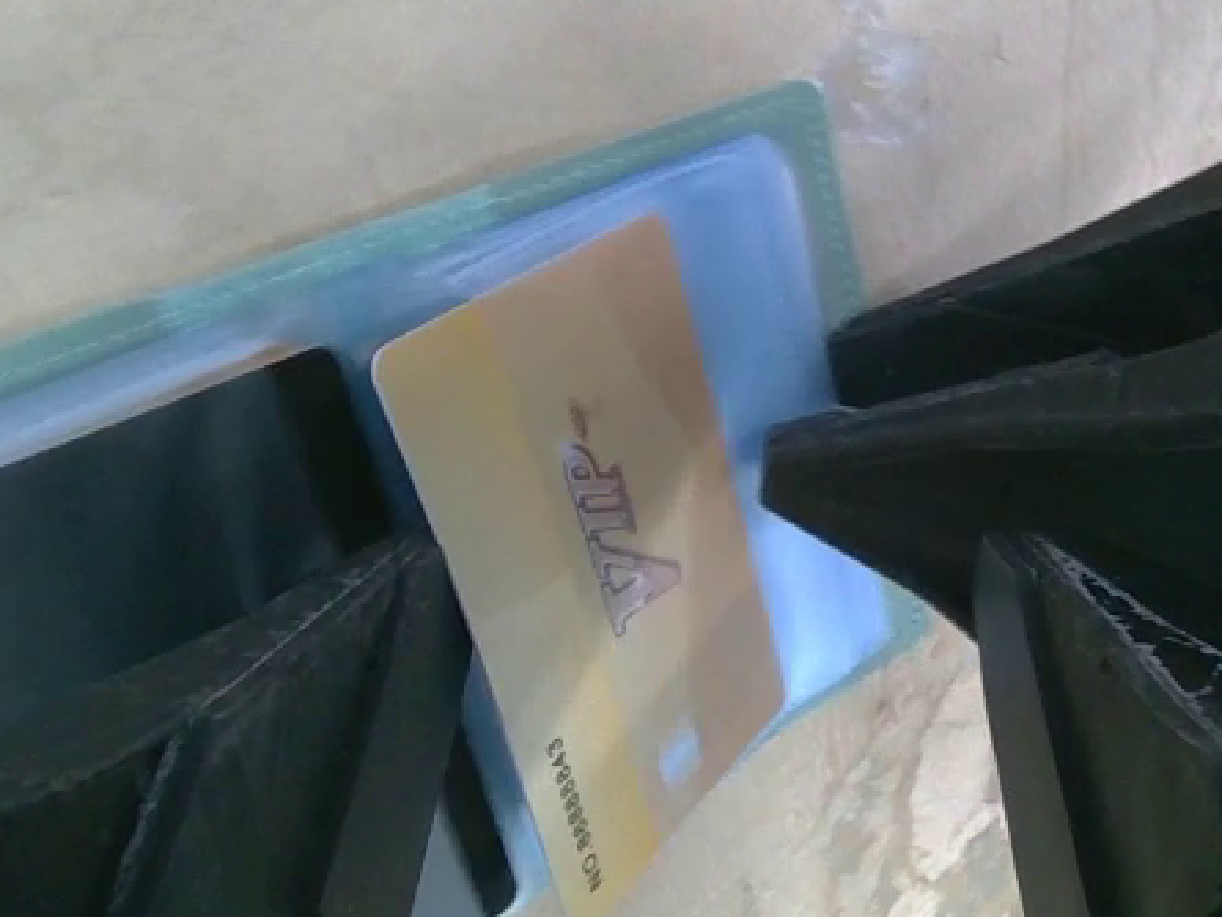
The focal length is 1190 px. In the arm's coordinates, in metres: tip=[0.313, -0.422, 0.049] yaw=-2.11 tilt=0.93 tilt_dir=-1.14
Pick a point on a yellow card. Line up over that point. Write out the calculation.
Yellow card: at (547, 391)
Going straight down, the gripper lands at: (633, 512)
Error right in the picture ≈ -0.014 m
Error up in the picture ≈ 0.019 m
Picture right, in the arm's axes = (cos(yaw), sin(yaw)) = (cos(-2.11), sin(-2.11)) = (-0.513, -0.858)
Picture up, in the arm's axes = (-sin(yaw), cos(yaw)) = (0.858, -0.513)
Move = error right × picture right + error up × picture up = -0.014 × (-0.513, -0.858) + 0.019 × (0.858, -0.513) = (0.023, 0.002) m
Goal = tip + move = (0.313, -0.422) + (0.023, 0.002) = (0.336, -0.420) m
Length of the move = √(0.023² + 0.002²) = 0.023 m
Already lined up (within 0.02 m)? 0.023 ≥ 0.02, so no
